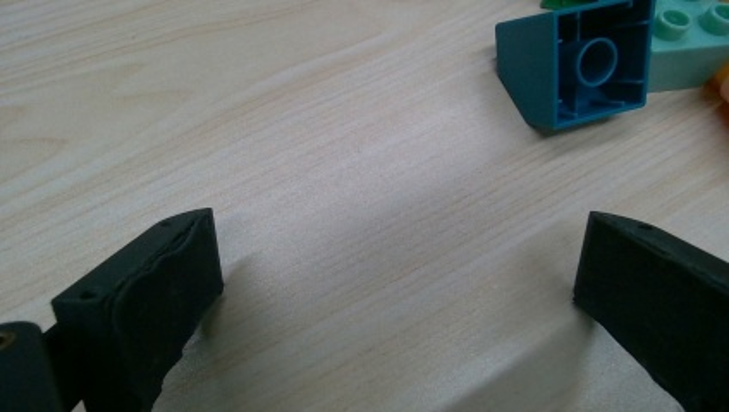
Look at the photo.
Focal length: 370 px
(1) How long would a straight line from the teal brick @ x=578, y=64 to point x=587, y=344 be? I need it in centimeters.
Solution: 7.5
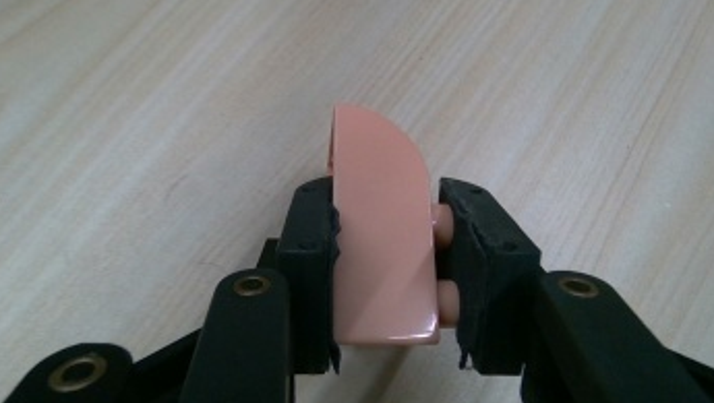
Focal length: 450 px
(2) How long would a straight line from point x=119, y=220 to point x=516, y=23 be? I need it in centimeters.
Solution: 13.7
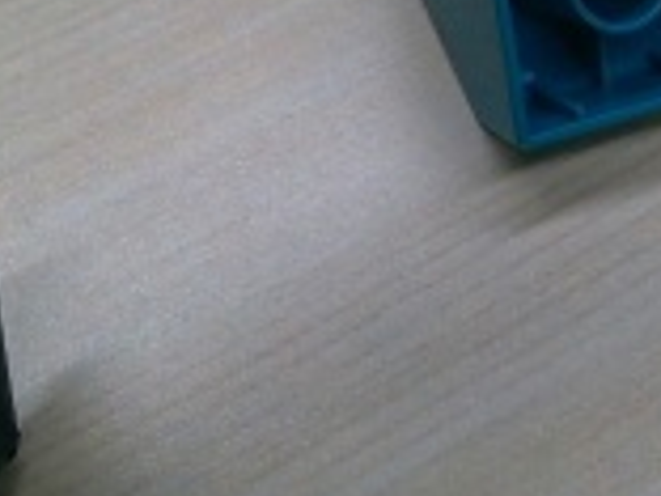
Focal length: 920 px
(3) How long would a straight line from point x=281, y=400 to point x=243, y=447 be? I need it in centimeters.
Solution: 0.6
